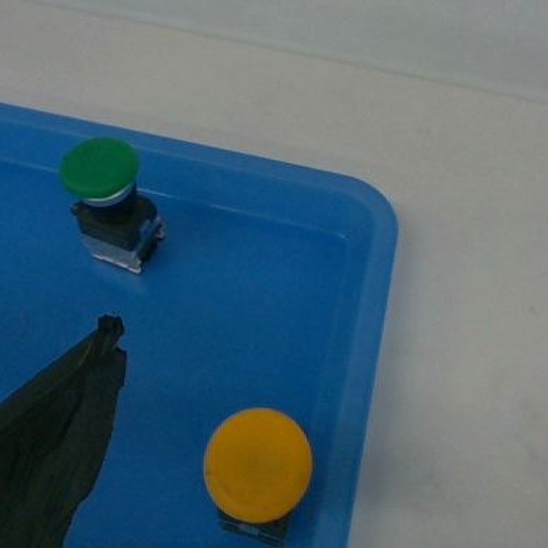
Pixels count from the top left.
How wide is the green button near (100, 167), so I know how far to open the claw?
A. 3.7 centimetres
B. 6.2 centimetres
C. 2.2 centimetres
A
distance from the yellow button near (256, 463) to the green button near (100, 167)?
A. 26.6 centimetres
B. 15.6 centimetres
B
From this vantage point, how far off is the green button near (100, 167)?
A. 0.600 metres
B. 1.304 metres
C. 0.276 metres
C
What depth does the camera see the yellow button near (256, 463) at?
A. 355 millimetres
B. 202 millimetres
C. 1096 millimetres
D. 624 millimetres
B
